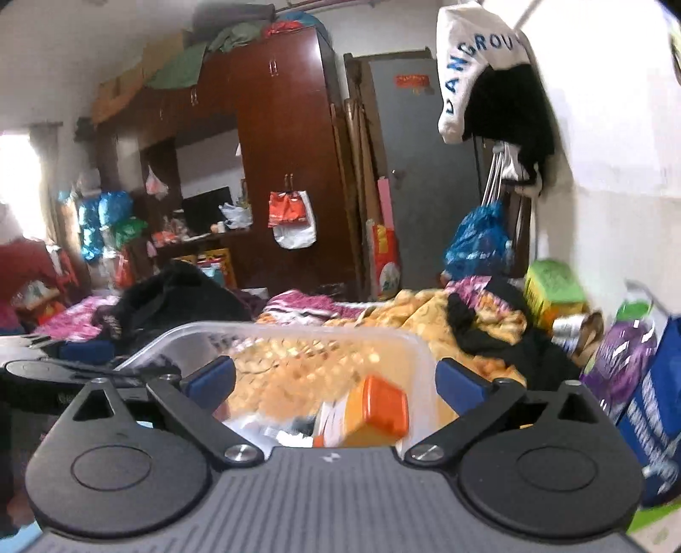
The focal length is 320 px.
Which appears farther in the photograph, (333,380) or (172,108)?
(172,108)

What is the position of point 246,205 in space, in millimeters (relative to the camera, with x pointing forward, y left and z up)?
(2589, 771, 684)

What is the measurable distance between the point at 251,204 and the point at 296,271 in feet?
2.105

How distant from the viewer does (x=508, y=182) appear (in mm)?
1140

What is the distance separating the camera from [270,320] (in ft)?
3.900

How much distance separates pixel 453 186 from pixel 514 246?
1.160 meters

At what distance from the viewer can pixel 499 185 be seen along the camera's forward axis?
148.8 cm

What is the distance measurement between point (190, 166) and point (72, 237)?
1486 mm

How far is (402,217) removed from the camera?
246.2 cm

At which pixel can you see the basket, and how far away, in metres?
[200, 336], 0.335 metres

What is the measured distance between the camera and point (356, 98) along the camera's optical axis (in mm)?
2363

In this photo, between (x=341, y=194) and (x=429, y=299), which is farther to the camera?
(x=341, y=194)

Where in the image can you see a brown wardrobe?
(281,162)

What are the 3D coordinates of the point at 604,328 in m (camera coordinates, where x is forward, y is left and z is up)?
(0.678, -0.784, -0.125)

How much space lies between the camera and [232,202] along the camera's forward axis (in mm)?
2696

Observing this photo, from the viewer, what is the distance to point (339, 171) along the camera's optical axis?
2.177m

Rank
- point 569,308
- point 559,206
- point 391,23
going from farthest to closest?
point 391,23 > point 559,206 > point 569,308

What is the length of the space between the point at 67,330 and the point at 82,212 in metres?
1.739

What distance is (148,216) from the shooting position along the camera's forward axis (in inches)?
104.01
